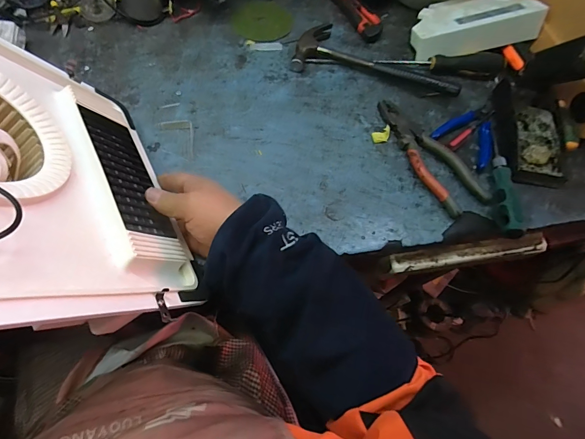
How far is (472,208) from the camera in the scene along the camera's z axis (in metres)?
0.49

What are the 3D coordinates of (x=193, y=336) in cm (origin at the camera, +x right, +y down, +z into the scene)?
(-16.1, 18.8, 55.7)

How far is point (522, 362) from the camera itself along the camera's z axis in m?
1.34

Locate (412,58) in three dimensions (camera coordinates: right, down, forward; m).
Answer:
(0.194, -0.264, 0.607)

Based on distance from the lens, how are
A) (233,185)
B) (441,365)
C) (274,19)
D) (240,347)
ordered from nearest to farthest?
(233,185) < (240,347) < (274,19) < (441,365)

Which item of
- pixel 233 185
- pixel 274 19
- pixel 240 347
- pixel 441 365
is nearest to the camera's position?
pixel 233 185

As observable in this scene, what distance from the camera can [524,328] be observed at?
1364 mm

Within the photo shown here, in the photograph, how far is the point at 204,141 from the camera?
19.13 inches

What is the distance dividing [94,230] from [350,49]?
0.51 meters

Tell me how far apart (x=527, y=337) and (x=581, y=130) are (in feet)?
3.45

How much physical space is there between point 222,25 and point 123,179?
37.4 centimetres

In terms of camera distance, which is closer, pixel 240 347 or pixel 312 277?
pixel 312 277

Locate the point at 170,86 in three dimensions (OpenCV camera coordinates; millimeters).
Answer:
(-188, -203, 523)

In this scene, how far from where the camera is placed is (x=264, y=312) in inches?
13.55

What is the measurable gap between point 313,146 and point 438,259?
8.84 inches

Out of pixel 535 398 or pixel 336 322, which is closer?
pixel 336 322

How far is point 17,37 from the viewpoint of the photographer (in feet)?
1.62

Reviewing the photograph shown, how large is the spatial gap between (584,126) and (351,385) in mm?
508

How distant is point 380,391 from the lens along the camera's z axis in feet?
1.08

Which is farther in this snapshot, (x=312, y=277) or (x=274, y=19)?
(x=274, y=19)

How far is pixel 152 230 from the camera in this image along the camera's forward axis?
353mm

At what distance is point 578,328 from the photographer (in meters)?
1.30

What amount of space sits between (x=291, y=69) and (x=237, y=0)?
19.5 cm
